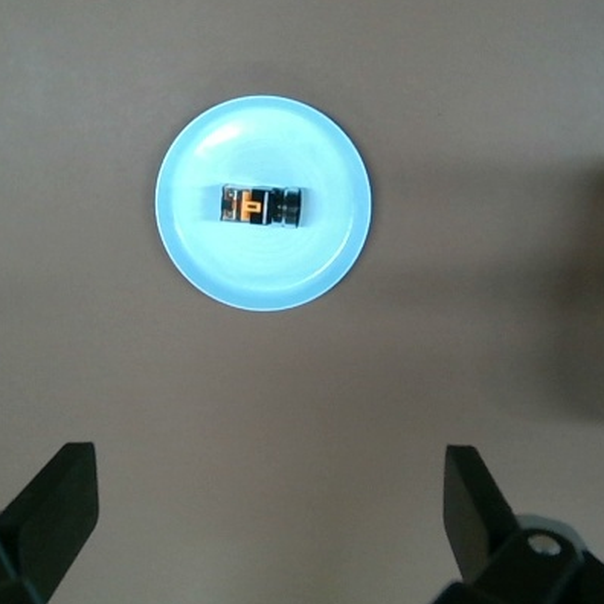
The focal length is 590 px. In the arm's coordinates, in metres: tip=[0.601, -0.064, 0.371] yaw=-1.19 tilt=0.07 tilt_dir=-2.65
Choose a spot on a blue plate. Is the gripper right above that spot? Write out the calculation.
Blue plate: at (250, 141)
Spot straight below the gripper: (293, 258)
Gap right in the image ≈ -0.034 m
Gap up in the image ≈ 0.104 m
Image right, in the arm's axes = (cos(yaw), sin(yaw)) = (cos(-1.19), sin(-1.19)) = (0.372, -0.928)
Image up, in the arm's axes = (-sin(yaw), cos(yaw)) = (0.928, 0.372)
Move = gap right × image right + gap up × image up = -0.034 × (0.372, -0.928) + 0.104 × (0.928, 0.372) = (0.084, 0.070) m
New position = tip + move = (0.601, -0.064) + (0.084, 0.070) = (0.685, 0.006) m
Length of the move = √(0.084² + 0.070²) = 0.109 m
Lined up (within 0.02 m)? 0.109 ≥ 0.02, so no
